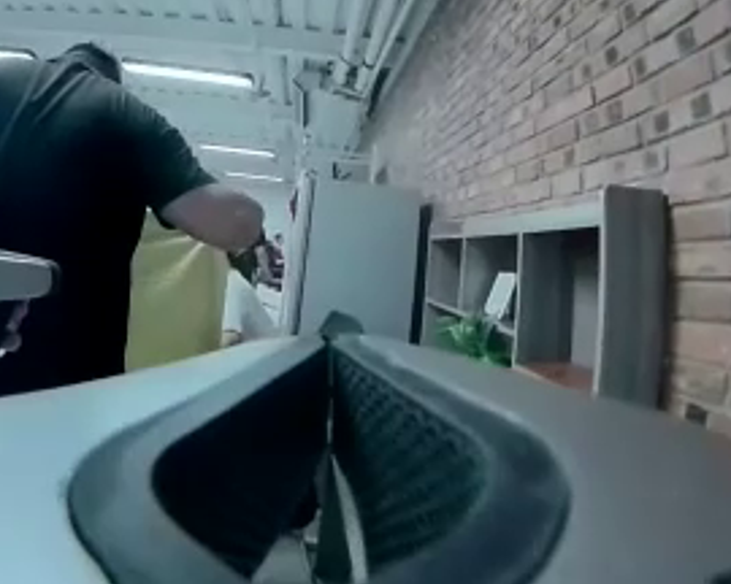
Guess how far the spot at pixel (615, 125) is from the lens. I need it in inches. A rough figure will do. Close to 28in.
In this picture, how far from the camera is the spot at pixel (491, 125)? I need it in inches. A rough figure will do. 49in or so.
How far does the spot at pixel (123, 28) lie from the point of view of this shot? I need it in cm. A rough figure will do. Around 253cm.
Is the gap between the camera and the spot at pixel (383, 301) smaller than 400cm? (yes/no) yes
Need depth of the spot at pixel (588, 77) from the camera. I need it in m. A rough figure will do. 0.76m from the camera.
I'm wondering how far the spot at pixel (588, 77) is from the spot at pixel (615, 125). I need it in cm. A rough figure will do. Around 15cm.
